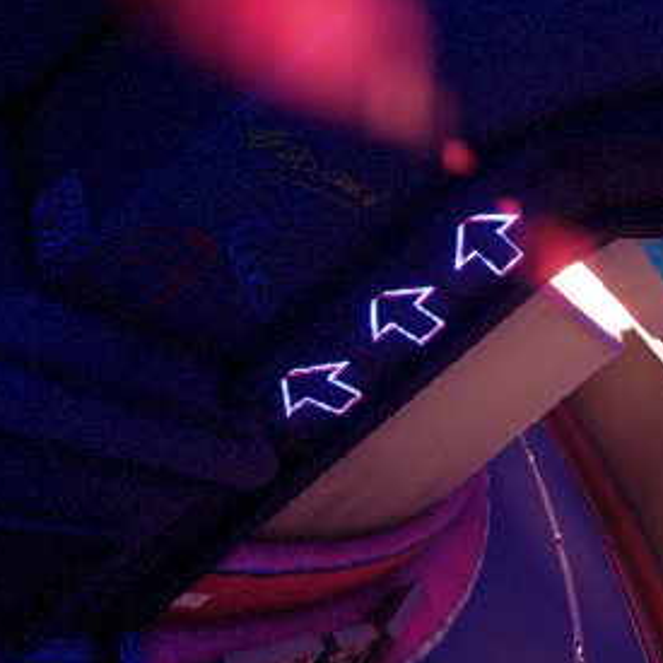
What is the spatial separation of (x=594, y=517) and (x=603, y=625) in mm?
10389

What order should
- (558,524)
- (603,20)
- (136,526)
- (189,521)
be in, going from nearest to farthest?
(603,20) < (136,526) < (189,521) < (558,524)

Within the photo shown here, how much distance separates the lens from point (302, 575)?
14675 mm

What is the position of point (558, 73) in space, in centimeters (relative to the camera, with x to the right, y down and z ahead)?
(224, -257, 713)

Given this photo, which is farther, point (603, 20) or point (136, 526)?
point (136, 526)

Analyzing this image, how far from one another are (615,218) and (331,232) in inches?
147

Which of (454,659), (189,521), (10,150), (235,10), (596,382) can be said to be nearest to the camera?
(235,10)

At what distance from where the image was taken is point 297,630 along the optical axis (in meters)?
15.8

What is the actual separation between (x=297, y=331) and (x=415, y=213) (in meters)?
1.88

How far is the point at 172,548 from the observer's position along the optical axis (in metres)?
11.7

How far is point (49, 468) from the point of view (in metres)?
8.94

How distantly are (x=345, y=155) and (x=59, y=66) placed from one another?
3785 mm

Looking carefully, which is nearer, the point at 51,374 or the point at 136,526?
the point at 51,374

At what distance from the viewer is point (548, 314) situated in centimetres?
1261

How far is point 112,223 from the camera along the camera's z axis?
24.4ft

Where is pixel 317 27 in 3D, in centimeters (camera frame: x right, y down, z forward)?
(-13, -269, 661)

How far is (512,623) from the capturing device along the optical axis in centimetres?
2370

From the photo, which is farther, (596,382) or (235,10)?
(596,382)

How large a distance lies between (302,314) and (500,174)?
2762mm

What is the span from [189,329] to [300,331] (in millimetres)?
1173

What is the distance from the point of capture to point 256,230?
8.07 m

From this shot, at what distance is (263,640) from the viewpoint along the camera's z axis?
587 inches

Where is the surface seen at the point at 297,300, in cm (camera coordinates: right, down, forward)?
(-32, -41, 904)
